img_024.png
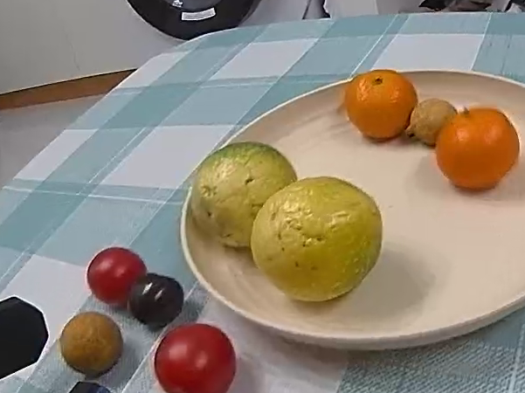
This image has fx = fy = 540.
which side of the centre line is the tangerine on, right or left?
right
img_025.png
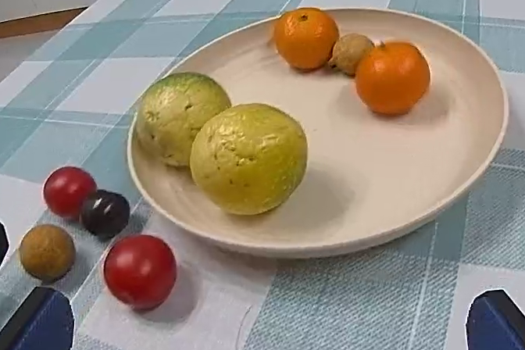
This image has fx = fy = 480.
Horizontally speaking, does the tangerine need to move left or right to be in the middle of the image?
left
